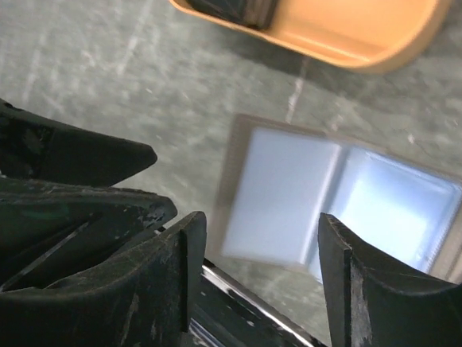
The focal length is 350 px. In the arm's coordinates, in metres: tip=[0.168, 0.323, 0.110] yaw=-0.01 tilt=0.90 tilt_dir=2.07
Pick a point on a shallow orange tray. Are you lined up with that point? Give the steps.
Shallow orange tray: at (363, 29)
Where the gripper would land, going straight down: (344, 192)
Offset right in the image ~ 0.013 m
Offset up in the image ~ 0.101 m
Image right, in the arm's axes = (cos(yaw), sin(yaw)) = (cos(-0.01), sin(-0.01)) = (1.000, -0.010)
Image up, in the arm's axes = (-sin(yaw), cos(yaw)) = (0.010, 1.000)
Move = offset right * image right + offset up * image up = 0.013 * (1.000, -0.010) + 0.101 * (0.010, 1.000) = (0.014, 0.101) m
New position = tip + move = (0.168, 0.323) + (0.014, 0.101) = (0.182, 0.424) m
Distance to move = sqrt(0.014**2 + 0.101**2) = 0.102 m
Lined up (within 0.02 m)? 0.102 >= 0.02, so no
